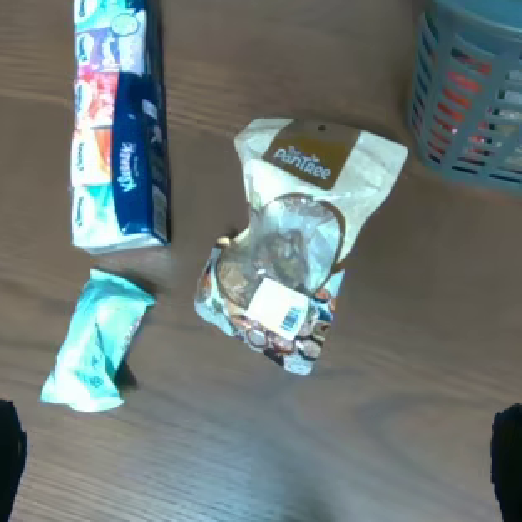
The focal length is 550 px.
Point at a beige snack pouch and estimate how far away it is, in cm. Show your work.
Location: (320, 166)
Endpoints: (238, 337), (331, 124)
Size in the image = sqrt((331 - 238)^2 + (337 - 124)^2) = 232 px
Real size: about 20.5 cm
Distance = focal length * real size / size in the image = 550 * 20.5 / 232 = 48.6 cm
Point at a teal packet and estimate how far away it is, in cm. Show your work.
Location: (114, 303)
Endpoints: (77, 409), (128, 282)
Size in the image = sqrt((128 - 77)^2 + (409 - 282)^2) = 137 px
Real size: about 11.4 cm
Distance = focal length * real size / size in the image = 550 * 11.4 / 137 = 45.8 cm
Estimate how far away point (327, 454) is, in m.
0.46
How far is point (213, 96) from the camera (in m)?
0.56
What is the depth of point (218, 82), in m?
0.56
